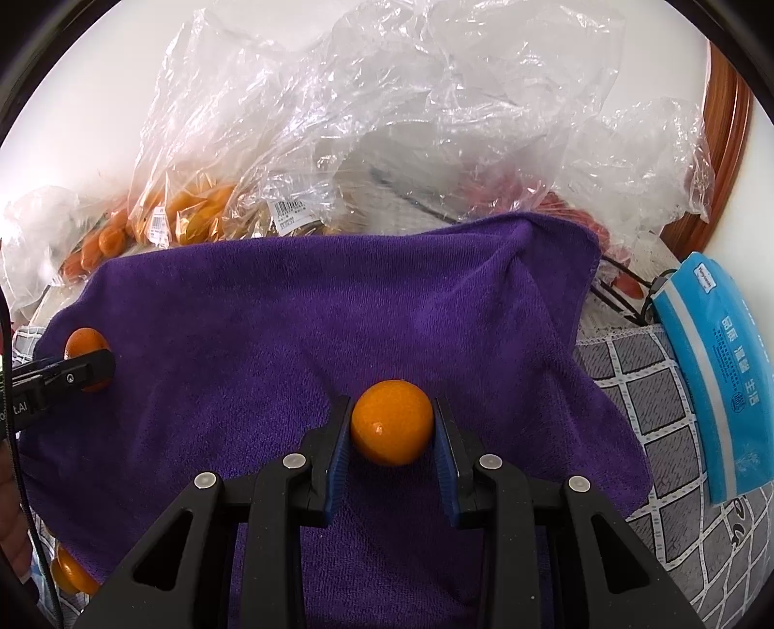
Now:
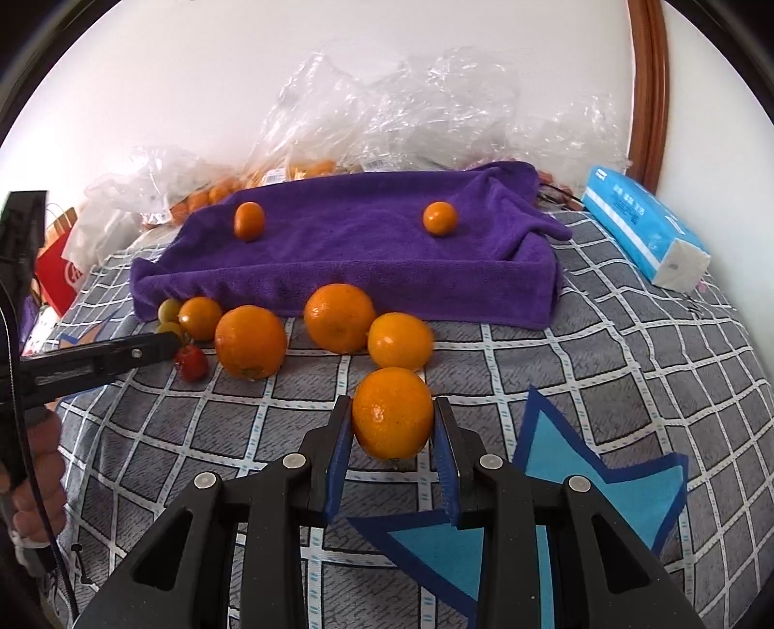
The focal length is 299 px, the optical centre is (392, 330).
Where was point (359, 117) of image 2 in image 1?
[275, 109]
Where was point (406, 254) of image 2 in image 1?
hidden
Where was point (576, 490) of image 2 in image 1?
on the gripper
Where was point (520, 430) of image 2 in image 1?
out of view
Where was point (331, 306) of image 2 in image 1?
out of view
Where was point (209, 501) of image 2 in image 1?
on the gripper
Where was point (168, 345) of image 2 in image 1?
moved
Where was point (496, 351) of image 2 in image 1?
out of view
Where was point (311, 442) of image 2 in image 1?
on the gripper
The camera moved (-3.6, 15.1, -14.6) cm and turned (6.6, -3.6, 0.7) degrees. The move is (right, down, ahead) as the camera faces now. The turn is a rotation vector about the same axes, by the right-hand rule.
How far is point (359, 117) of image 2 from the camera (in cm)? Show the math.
Same point in image 1: (275, 109)
Lens distortion: too large to triangulate
Depth ≈ 34.5 cm
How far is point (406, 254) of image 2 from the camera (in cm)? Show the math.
Same point in image 1: hidden, so can't triangulate
Depth ≈ 23.4 cm
